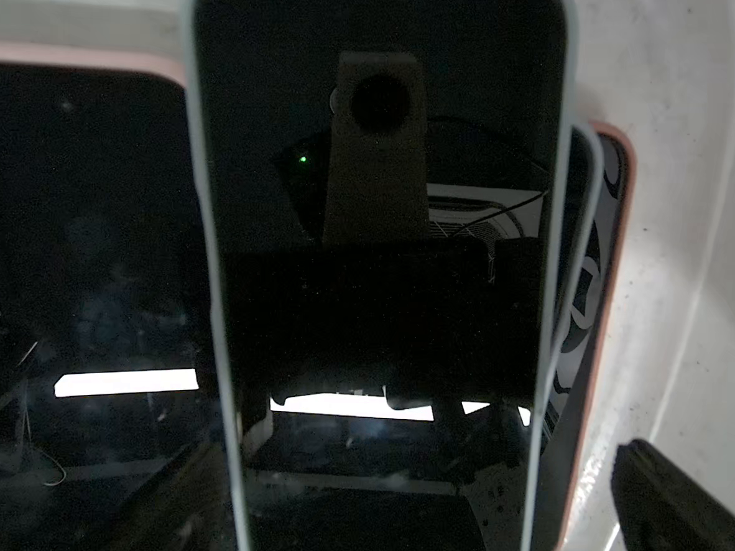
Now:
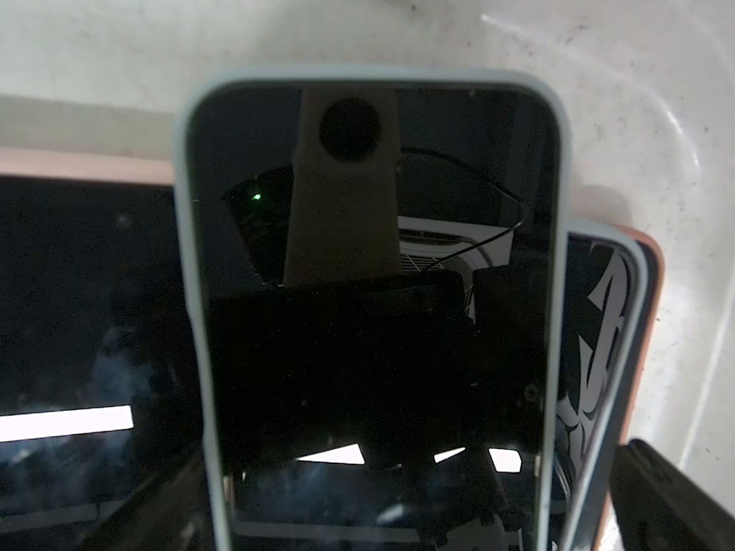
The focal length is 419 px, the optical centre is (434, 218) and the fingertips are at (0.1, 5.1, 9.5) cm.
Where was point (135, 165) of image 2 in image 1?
[141, 58]
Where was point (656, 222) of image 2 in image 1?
[639, 122]
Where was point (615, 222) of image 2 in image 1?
[593, 121]
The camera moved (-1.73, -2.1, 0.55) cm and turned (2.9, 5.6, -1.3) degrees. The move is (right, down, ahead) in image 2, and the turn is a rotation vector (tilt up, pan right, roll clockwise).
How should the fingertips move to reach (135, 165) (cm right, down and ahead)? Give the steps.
In image 1: (141, 58)
Lens distortion: small, but non-square pixels can throw off triangulation
Estimated depth: about 8.4 cm
Right of the camera = (x - centre x) * depth / focal length = (135 - 434) * 8.4 / 419 = -6.0 cm
Down from the camera = (y - centre y) * depth / focal length = (165 - 218) * 8.4 / 419 = -1.1 cm
Offset = (right, down, depth) - fingertips = (-6.0, -1.1, 8.4) - (0.1, 5.1, 9.5) = (-6.1, -6.2, -1.1) cm
Between the fingers? no
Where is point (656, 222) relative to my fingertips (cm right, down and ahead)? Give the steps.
In image 1: (639, 122)
Lens distortion: small, but non-square pixels can throw off triangulation
Estimated depth: about 12.5 cm
Right of the camera = (x - centre x) * depth / focal length = (656 - 434) * 12.5 / 419 = 6.6 cm
Down from the camera = (y - centre y) * depth / focal length = (222 - 218) * 12.5 / 419 = 0.1 cm
Offset = (right, down, depth) - fingertips = (6.6, 0.1, 12.5) - (0.1, 5.1, 9.5) = (6.5, -5.0, 3.0) cm
Between the fingers? no
